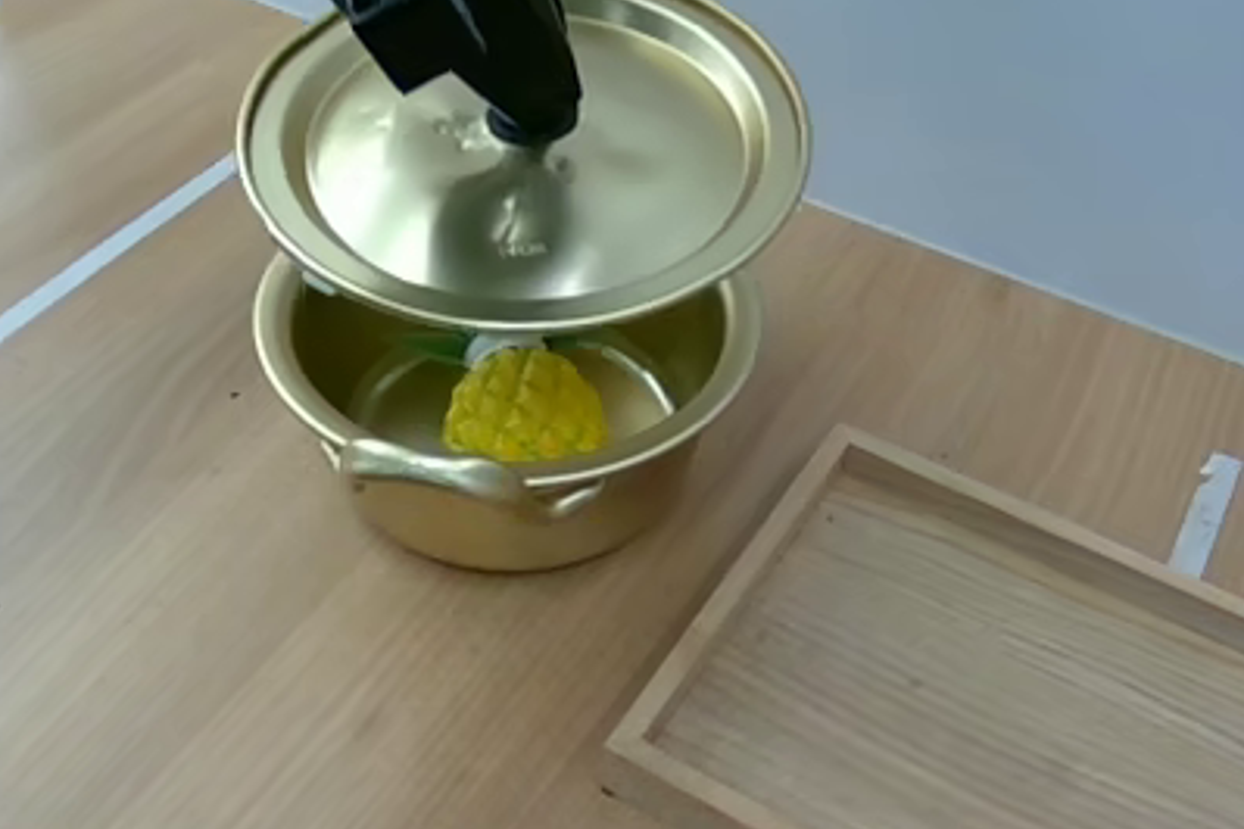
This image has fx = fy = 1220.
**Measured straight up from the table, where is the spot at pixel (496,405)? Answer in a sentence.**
Its height is 5.4 centimetres.

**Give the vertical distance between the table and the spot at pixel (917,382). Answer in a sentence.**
Its height is 0.0 centimetres.

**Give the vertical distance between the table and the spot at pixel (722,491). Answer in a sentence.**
Its height is 0.0 centimetres.

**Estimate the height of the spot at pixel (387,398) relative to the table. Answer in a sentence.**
It's 1.6 centimetres up.

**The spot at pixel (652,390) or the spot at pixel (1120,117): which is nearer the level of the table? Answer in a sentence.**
The spot at pixel (652,390) is lower.

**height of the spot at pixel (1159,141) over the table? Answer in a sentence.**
It's 7.9 centimetres up.

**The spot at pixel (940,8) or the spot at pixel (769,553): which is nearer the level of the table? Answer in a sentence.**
The spot at pixel (769,553) is lower.

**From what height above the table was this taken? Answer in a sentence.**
It's 32.9 centimetres up.

